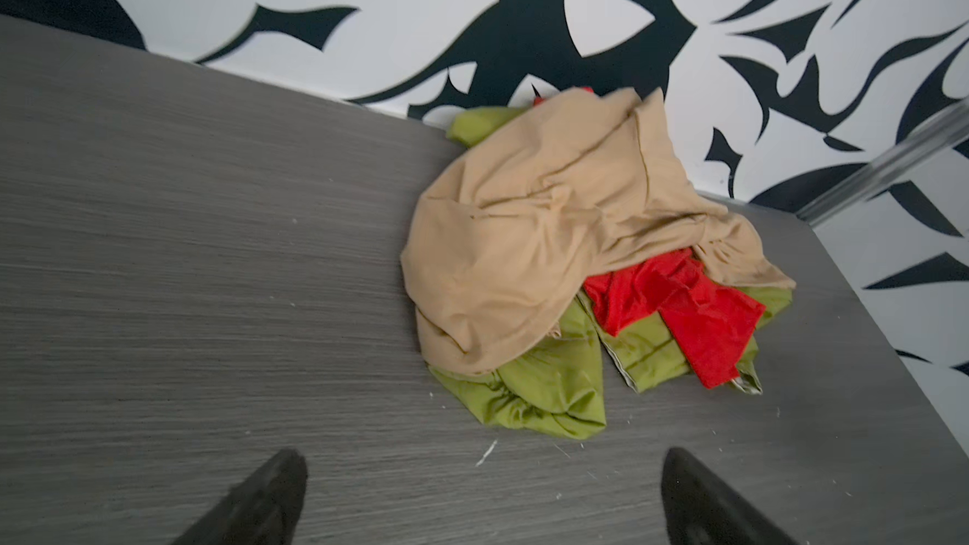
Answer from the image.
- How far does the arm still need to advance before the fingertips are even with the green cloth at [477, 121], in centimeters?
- approx. 35 cm
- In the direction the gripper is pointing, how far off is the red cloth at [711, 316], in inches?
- approx. 9 in
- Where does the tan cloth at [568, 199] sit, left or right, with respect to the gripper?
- right
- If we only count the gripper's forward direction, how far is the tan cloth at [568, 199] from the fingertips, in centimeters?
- approx. 26 cm
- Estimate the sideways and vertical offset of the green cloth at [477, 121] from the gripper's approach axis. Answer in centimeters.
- 1 cm to the right and 4 cm up
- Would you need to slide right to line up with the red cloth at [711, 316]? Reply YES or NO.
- YES
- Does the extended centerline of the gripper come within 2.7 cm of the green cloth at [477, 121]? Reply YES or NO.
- NO
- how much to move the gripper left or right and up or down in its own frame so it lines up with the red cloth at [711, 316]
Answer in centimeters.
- 23 cm to the right and 12 cm down
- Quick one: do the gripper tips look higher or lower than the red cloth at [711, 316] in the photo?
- lower
